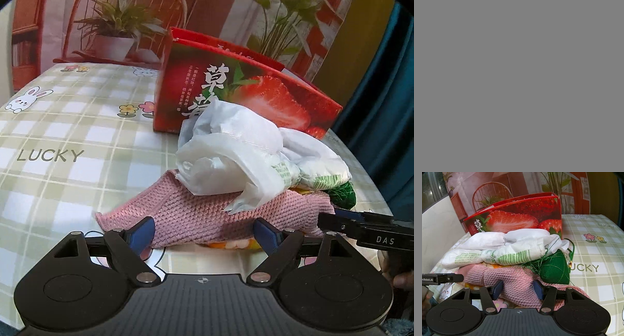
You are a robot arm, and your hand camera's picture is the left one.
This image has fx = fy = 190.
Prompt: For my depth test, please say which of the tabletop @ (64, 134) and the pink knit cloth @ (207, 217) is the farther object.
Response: The tabletop.

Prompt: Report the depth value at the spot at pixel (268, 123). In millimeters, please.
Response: 207 mm.

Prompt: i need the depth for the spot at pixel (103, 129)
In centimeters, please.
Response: 22.1 cm.

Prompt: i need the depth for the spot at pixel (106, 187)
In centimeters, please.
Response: 16.8 cm.

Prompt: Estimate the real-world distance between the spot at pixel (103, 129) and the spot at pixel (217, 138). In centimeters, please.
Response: 16.7 cm.

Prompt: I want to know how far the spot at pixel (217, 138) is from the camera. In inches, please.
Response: 5.2 in.

